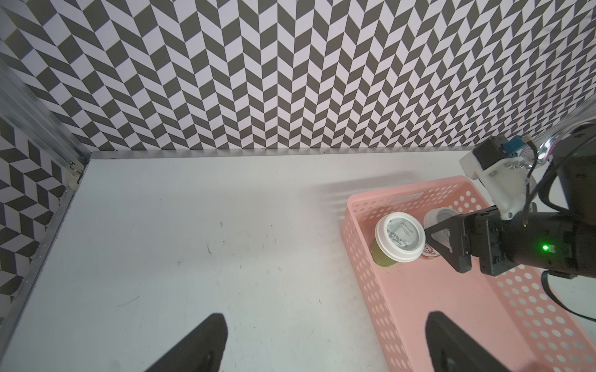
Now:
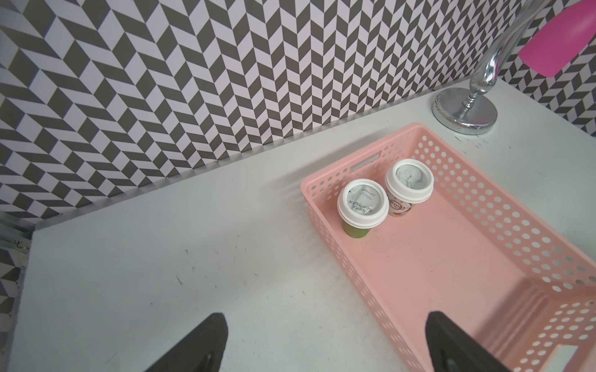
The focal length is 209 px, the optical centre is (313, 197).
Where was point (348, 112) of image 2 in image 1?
[395, 144]
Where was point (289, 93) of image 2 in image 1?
[350, 110]
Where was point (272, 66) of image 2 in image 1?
[346, 82]
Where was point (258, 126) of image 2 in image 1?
[311, 131]
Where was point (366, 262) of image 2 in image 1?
[384, 292]
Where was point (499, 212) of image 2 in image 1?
[526, 288]
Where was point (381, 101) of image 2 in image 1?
[428, 144]
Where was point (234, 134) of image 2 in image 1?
[288, 130]
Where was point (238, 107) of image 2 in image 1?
[302, 108]
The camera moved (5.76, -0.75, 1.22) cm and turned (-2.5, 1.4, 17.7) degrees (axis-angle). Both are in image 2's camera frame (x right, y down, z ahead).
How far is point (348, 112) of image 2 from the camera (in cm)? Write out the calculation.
In image 1: (395, 144)
Lens distortion: small
Without the rotation = (395, 144) rotated by (2.5, -1.4, -17.7) degrees = (369, 113)
Shift in x = 369 − 348 = 21 px
Pixels from centre = 369 − 313 = 56 px
Depth = (focal length × move right − pixels from centre × move ahead) / shift = (209 × 5.76 − 56 × 1.22) / 21 = (1203.84 − 68.32) / 21 = 1135.52 / 21 = 54.1 cm
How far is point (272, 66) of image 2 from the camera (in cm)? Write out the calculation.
In image 1: (346, 82)
Lens distortion: small, but non-square pixels can throw off triangulation
Estimated depth ≈ 36.7 cm
